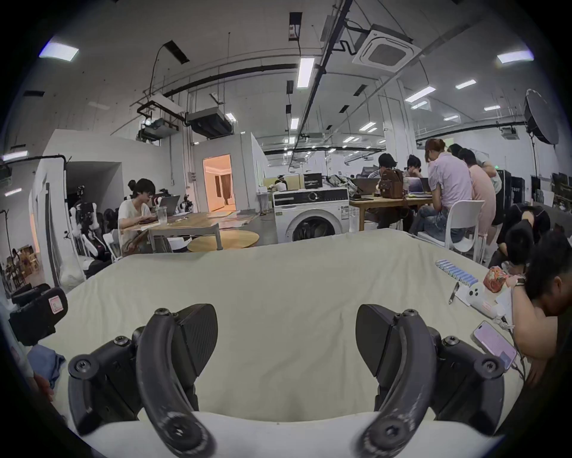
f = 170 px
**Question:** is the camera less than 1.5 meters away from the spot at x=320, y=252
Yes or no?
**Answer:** Yes

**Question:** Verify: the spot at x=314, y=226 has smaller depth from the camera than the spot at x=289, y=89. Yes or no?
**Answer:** Yes

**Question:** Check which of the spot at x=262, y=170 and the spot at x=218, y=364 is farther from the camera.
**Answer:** The spot at x=262, y=170

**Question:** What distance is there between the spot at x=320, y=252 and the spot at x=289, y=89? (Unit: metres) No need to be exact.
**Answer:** 7.7 meters

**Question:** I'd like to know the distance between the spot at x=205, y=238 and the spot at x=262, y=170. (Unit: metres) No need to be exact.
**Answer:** 5.9 meters

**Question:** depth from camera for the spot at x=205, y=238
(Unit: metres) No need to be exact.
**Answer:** 1.8 meters

